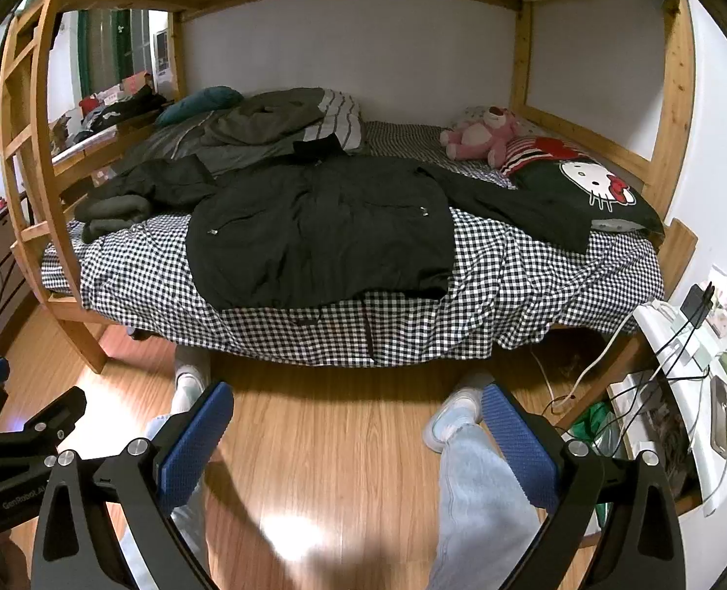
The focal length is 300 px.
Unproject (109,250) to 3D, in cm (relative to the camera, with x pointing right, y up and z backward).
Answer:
(-64.3, 12.1, -55.0)

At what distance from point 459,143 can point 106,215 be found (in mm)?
1194

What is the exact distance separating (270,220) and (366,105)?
127.5 centimetres

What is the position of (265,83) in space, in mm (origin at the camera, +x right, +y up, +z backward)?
(-548, 1219, -1333)

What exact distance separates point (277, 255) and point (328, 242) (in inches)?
3.83

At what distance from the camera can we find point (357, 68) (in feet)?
4.227

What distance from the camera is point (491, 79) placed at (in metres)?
1.261

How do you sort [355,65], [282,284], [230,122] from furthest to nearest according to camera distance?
[355,65] → [230,122] → [282,284]

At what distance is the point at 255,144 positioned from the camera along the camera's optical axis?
92.0cm

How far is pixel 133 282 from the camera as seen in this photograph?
1.802ft

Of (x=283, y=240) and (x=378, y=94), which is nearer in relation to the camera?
(x=283, y=240)

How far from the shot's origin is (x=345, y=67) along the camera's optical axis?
1.284m

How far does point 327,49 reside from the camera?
1.209 meters

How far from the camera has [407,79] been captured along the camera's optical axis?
132.2 centimetres

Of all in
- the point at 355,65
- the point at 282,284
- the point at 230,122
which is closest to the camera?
the point at 282,284

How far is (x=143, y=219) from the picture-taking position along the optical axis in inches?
24.61

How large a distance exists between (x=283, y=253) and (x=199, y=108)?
3.879 feet

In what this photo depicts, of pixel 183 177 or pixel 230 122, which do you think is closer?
pixel 183 177

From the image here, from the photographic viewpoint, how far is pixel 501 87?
128.0 cm

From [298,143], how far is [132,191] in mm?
523

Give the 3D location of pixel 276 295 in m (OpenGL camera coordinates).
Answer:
(-0.155, 0.000, -0.518)

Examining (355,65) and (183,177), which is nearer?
(183,177)

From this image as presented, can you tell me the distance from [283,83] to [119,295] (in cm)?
144.2
